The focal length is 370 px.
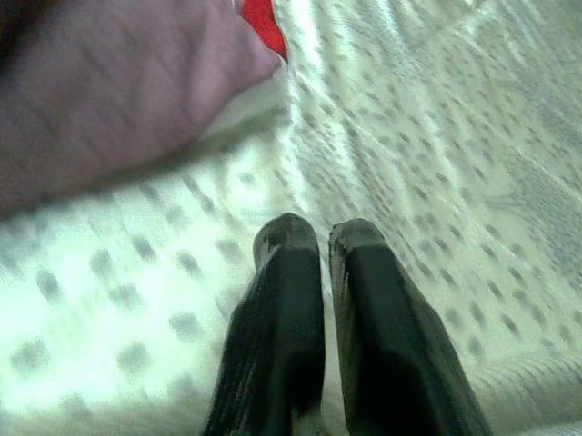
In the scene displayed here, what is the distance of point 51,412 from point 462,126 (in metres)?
0.261

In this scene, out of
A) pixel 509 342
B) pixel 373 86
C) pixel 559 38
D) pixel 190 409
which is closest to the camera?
pixel 190 409

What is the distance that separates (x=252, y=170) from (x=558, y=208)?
0.214m

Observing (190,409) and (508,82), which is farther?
(508,82)

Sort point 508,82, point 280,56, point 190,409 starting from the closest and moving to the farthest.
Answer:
point 190,409 → point 280,56 → point 508,82

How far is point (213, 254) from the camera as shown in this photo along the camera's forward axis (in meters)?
0.136

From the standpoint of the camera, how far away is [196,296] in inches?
4.96

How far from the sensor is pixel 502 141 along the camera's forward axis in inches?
10.34

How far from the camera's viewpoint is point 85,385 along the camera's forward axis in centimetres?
10.3

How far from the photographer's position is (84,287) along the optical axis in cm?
11.5

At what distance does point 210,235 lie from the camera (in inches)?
5.47

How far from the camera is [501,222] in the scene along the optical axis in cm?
21.5

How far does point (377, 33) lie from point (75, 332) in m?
0.265

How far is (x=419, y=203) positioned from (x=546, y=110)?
21.4cm

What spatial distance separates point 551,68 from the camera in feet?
1.237

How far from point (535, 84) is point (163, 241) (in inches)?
14.27

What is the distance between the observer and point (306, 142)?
0.603 ft

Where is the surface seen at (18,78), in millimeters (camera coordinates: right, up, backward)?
(-74, 37, -103)

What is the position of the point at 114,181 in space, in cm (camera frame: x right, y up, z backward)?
(-6.3, 1.2, -13.4)

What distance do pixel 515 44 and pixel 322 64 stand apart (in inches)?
10.45

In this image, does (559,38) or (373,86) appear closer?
(373,86)

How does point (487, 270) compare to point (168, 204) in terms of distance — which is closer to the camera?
point (168, 204)

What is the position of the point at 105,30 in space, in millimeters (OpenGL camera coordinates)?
(-56, 56, -113)
